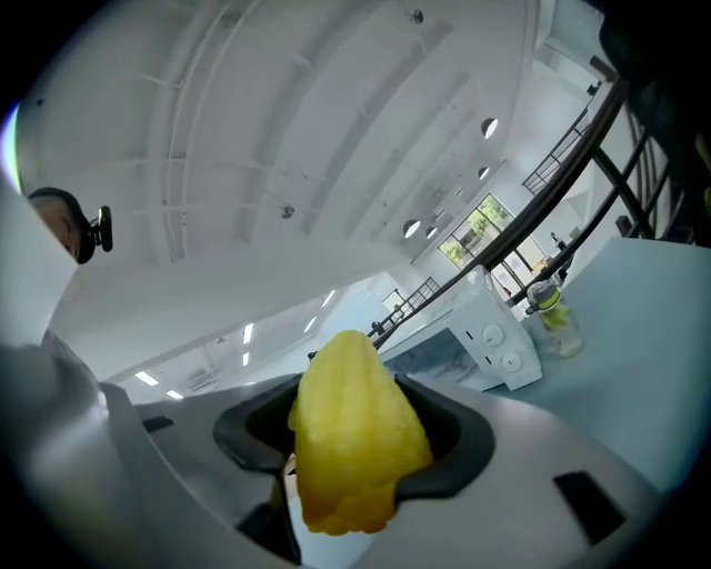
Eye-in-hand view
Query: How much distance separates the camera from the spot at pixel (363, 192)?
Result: 3.75 m
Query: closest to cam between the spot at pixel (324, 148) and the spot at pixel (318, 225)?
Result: The spot at pixel (324, 148)
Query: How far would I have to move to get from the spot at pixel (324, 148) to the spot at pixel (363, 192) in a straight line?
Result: 1.57 m
